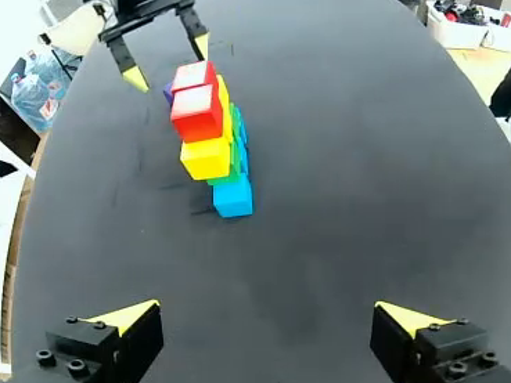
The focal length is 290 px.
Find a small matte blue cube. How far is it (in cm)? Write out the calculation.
Pixel: (231, 197)
Opposite edges: (214, 199), (251, 194)
Apparent size = √((251 - 214)² + (199 - 194)²) = 37 px
True size ≈ 3.3 cm
Distance = focal length · true size / apparent size = 290 · 3.3 / 37 = 25.9 cm
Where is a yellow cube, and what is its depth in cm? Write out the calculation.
Pixel: (204, 158)
Opposite edges: (203, 141), (210, 177)
Apparent size = √((210 - 203)² + (177 - 141)²) = 37 px
True size ≈ 2.8 cm
Distance = focal length · true size / apparent size = 290 · 2.8 / 37 = 21.9 cm
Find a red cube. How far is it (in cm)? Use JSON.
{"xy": [198, 118], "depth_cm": 19.2}
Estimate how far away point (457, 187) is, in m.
0.26
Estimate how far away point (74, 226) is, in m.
0.30
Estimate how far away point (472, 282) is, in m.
0.21
